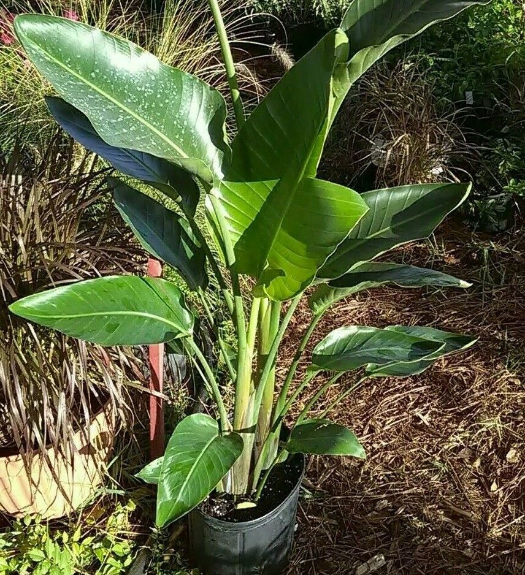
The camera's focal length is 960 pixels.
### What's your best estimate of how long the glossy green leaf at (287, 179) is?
0.53 m

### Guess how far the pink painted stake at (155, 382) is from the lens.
2.57 m

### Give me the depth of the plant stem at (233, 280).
2.13 m

